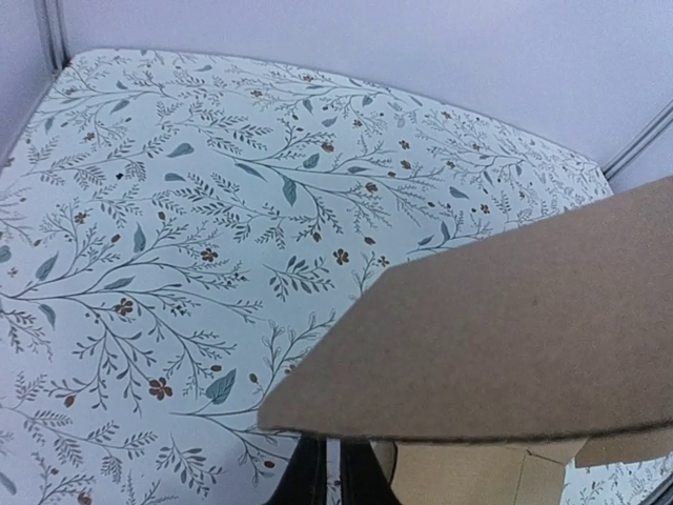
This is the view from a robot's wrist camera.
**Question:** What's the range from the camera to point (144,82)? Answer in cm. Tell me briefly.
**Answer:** It's 39.8 cm away.

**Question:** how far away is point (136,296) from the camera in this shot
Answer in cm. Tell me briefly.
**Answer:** Approximately 27.3 cm.

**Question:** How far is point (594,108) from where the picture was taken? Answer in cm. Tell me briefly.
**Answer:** Close to 57.6 cm.

